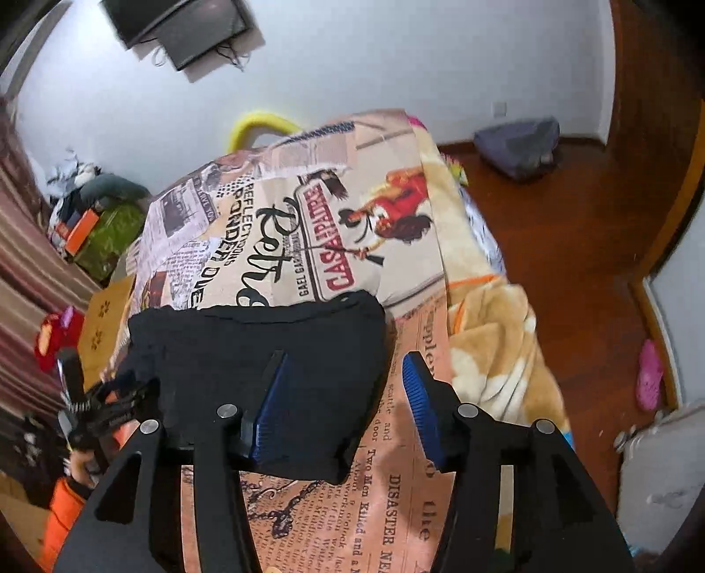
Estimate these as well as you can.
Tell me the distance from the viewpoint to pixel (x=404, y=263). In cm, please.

37.5

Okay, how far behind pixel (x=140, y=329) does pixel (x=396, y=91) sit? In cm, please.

64.0

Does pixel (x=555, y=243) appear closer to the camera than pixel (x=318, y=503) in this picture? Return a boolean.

false

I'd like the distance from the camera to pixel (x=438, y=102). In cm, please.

101.5

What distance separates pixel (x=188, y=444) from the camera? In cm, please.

6.5

